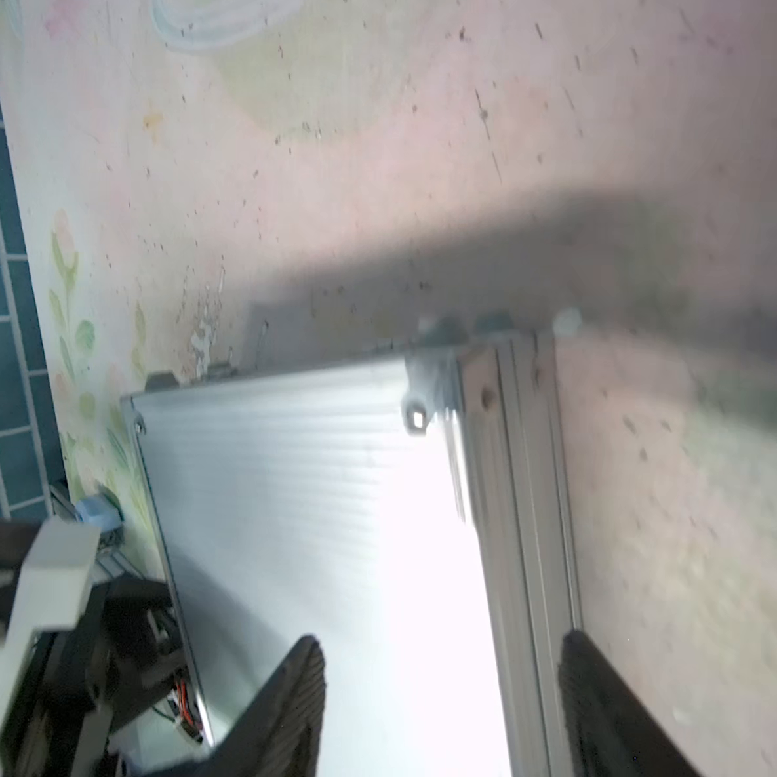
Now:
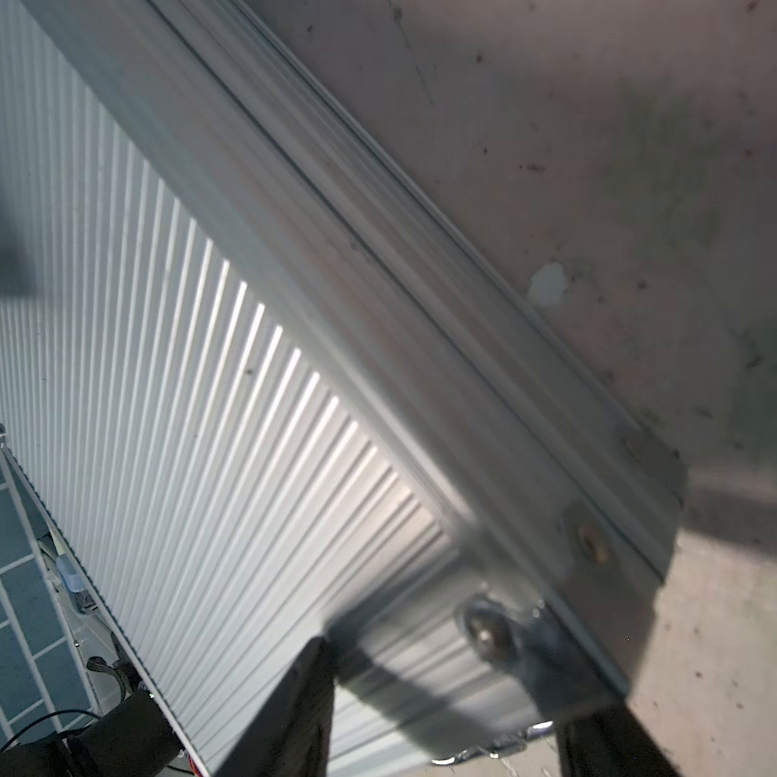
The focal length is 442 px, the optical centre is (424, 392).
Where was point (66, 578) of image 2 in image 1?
[87, 520]
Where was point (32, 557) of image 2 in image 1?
[41, 500]
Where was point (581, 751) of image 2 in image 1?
on the gripper
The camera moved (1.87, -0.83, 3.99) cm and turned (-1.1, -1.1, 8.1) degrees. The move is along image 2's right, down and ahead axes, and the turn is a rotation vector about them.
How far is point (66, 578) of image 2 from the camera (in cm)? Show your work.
In image 1: (87, 520)
Lens distortion: small, but non-square pixels can throw off triangulation
Depth by eye ≈ 39.9 cm
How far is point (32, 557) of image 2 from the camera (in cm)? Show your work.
In image 1: (41, 500)
Lens distortion: small, but non-square pixels can throw off triangulation
Depth by eye ≈ 53.6 cm
